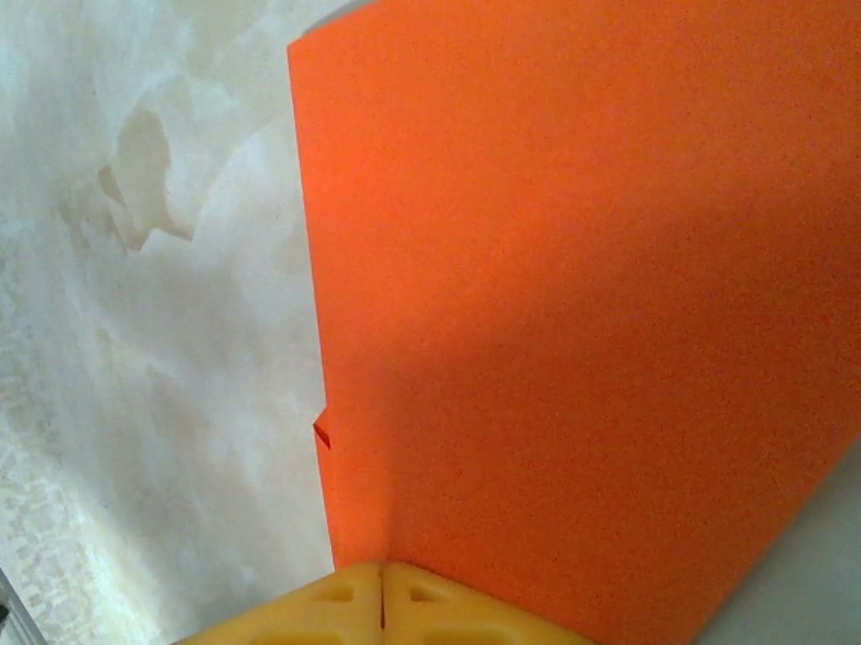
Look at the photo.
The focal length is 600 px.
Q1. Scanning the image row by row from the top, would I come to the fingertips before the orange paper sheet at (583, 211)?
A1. no

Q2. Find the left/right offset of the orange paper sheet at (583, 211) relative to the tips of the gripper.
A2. right: 0.7 in

